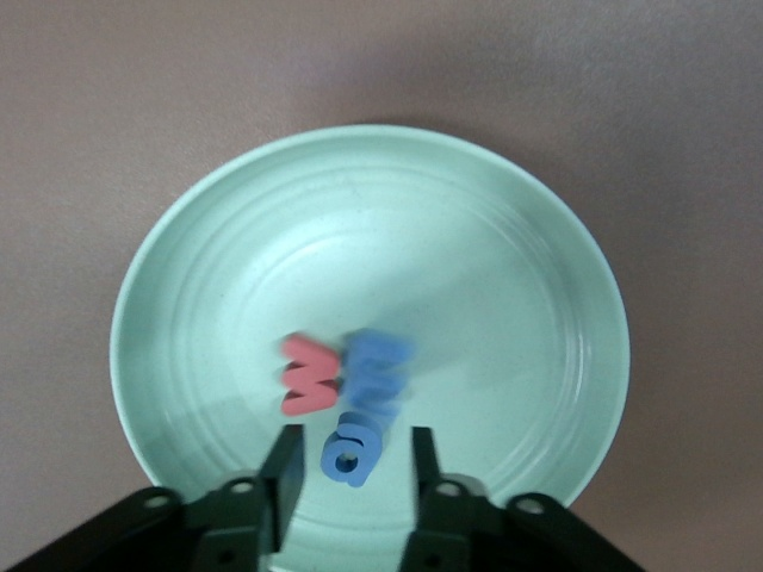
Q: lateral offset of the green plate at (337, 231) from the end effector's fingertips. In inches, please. 0.3 left
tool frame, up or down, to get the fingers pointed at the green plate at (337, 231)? up
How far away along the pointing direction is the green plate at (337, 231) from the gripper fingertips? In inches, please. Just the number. 1.0
